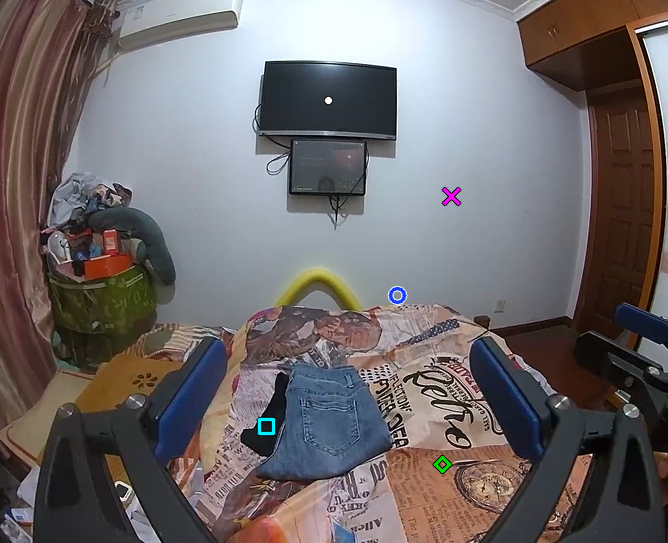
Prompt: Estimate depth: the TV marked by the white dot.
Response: 1.33 metres.

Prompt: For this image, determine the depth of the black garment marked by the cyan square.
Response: 0.54 metres.

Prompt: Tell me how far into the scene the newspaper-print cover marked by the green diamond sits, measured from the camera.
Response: 0.38 metres.

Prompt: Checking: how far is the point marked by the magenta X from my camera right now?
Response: 1.61 metres.

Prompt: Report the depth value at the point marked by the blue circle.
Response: 1.73 metres.

